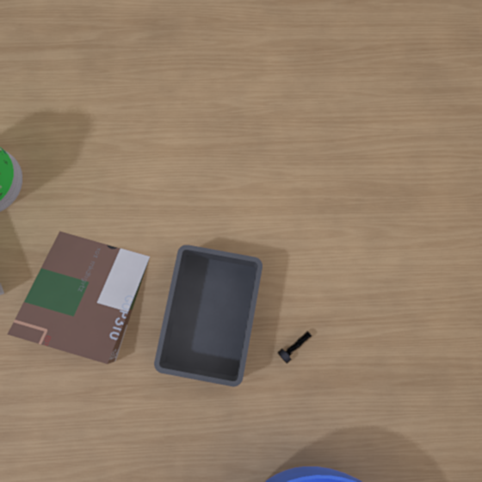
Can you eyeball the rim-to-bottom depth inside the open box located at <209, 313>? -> 3 cm
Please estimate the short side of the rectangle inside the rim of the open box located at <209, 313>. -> 6 cm
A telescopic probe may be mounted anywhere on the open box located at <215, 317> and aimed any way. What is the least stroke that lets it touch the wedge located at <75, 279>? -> 3 cm
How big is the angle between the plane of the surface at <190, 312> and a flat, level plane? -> 0 deg
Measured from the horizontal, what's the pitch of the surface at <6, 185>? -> 90 deg
